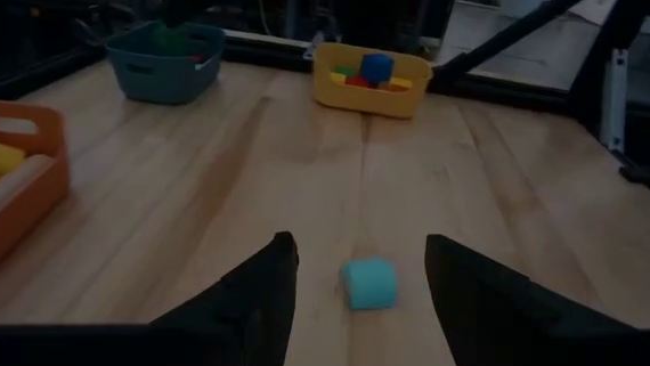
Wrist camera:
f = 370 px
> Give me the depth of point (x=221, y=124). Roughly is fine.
approx. 42 centimetres
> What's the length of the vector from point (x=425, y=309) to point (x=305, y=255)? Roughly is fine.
approx. 9 centimetres
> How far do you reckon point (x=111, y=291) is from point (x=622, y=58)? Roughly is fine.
approx. 67 centimetres
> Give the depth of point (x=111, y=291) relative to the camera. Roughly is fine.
approx. 22 centimetres
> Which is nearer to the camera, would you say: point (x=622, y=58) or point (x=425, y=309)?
point (x=425, y=309)
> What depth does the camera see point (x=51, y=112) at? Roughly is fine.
approx. 28 centimetres
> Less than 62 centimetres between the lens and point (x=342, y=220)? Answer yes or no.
yes
